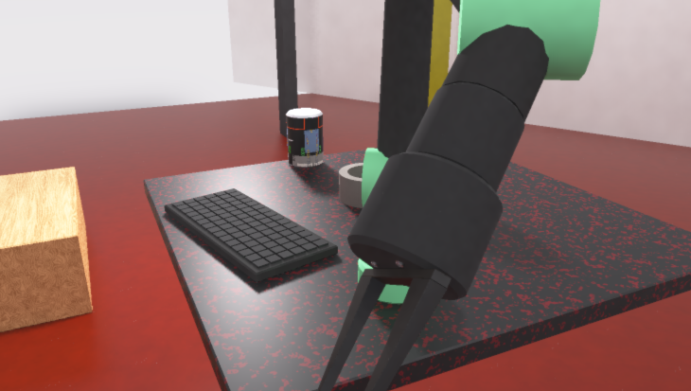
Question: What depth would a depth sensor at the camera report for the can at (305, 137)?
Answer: ~1.110 m

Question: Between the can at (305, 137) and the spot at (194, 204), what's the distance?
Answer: ~0.294 m

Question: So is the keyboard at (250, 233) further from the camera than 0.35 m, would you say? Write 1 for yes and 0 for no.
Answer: 1

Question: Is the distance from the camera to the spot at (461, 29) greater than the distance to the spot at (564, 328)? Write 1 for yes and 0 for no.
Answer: 0

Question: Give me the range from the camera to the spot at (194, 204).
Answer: ~0.906 m

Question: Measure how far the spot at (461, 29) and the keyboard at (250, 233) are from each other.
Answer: ~0.528 m

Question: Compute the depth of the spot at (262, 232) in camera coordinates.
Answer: ~0.800 m

